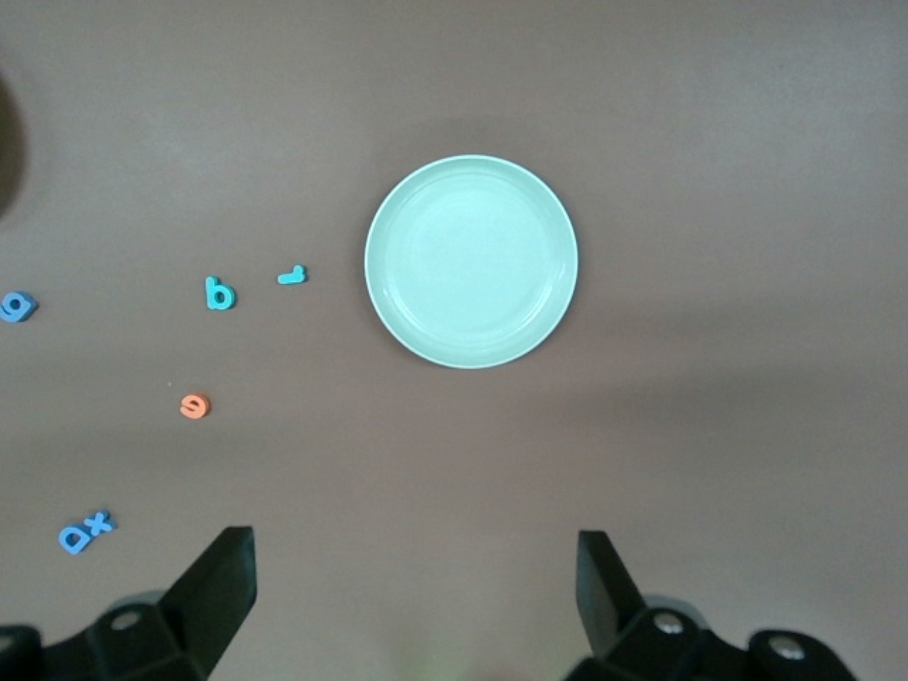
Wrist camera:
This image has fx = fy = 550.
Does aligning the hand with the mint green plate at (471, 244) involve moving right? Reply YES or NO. YES
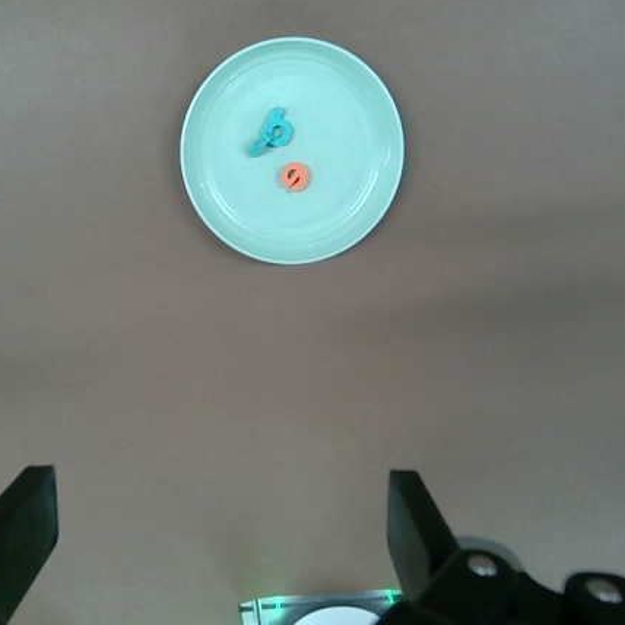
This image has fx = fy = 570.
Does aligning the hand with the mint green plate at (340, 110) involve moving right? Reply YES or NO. YES
